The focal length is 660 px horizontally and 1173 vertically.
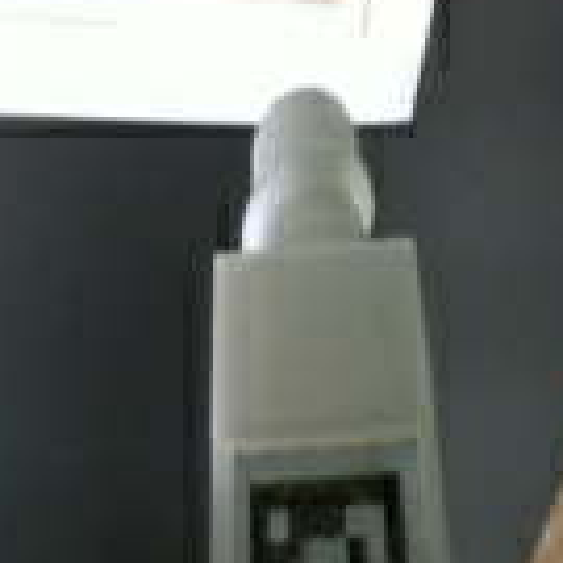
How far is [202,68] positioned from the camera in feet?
0.72

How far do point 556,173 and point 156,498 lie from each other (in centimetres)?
22.4

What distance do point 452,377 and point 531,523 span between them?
4.42 inches

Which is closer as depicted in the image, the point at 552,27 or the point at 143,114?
the point at 143,114

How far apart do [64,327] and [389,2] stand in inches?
6.71

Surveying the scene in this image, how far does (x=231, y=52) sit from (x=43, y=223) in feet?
0.34

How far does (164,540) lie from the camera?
38.0 cm

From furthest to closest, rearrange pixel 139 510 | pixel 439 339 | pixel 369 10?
pixel 139 510 > pixel 439 339 > pixel 369 10

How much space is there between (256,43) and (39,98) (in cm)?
7.1

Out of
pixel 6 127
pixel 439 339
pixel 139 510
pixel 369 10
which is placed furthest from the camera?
pixel 139 510

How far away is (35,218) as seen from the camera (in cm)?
27.4

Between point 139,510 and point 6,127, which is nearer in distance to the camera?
point 6,127

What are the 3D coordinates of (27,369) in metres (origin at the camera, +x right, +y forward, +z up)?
(-0.119, 0.310, -0.023)

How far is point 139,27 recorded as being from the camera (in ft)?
0.69

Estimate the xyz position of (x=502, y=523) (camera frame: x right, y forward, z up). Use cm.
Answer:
(13.8, 40.6, -8.5)

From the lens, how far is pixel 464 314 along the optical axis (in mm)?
322

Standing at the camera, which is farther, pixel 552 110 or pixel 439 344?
pixel 439 344

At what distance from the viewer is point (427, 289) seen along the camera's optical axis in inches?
12.32

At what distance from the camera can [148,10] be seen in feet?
0.69

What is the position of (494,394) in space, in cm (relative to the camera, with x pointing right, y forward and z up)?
(11.4, 35.1, -3.4)

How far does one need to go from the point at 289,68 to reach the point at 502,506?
24.8 cm

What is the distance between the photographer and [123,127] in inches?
10.26

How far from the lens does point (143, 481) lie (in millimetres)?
355
